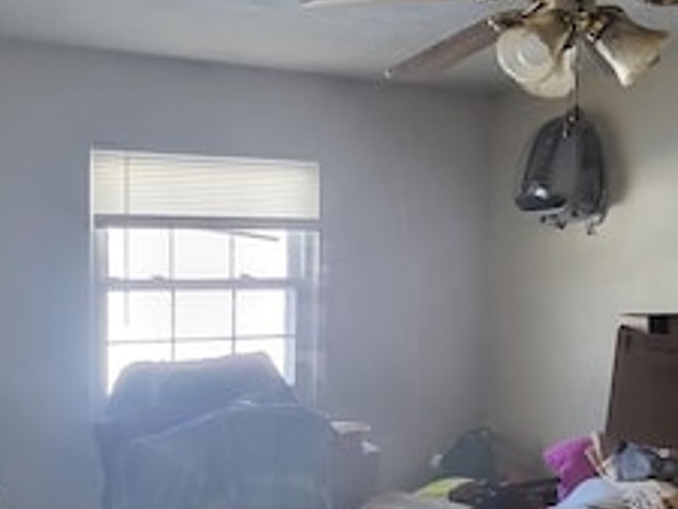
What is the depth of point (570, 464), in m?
3.230
